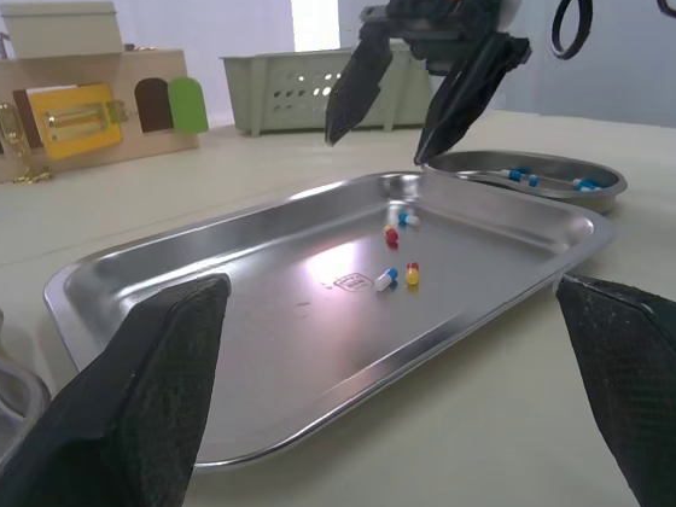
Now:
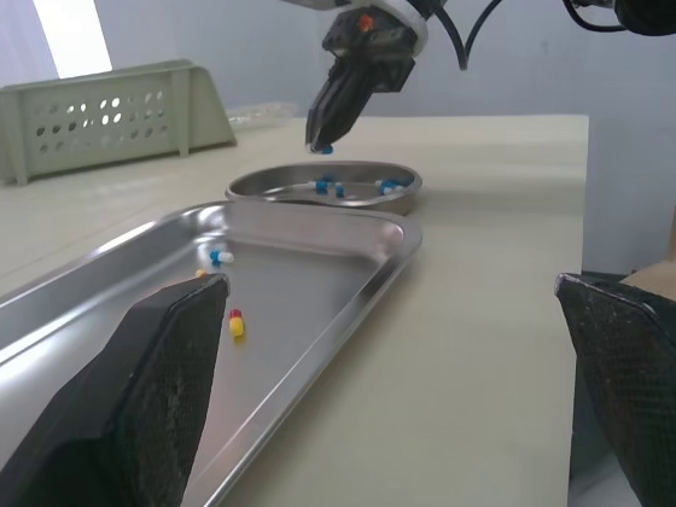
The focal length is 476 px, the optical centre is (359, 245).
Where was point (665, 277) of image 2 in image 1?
out of view
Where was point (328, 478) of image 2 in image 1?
[471, 415]
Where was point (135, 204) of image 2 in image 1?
[340, 165]
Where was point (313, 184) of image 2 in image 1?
[506, 172]
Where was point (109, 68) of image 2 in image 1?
[337, 46]
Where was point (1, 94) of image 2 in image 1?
[256, 60]
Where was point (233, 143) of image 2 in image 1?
hidden
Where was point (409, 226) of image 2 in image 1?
[602, 223]
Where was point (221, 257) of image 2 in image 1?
[408, 220]
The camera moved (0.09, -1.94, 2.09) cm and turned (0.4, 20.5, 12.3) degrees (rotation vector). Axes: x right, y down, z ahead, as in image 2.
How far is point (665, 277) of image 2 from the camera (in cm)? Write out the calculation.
Same point in image 1: out of view, so can't triangulate
Depth by eye ~ 109.6 cm
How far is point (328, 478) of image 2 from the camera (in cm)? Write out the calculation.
Same point in image 1: (471, 415)
Lens distortion: small
Corrected for the turn = (471, 415) rotated by (-0.4, -20.5, -12.3) degrees = (333, 404)
Disparity in y = 404 - 478 = -74 px
Pixels from centre = 404 - 245 = 159 px
Depth = (focal length * move down - pixels from centre * move ahead) / disparity = (476 * (-1.94) - 159 * 2.09) / (-74) = (-923.44 - 332.31) / (-74) = -1255.75 / (-74) = 17.0 cm
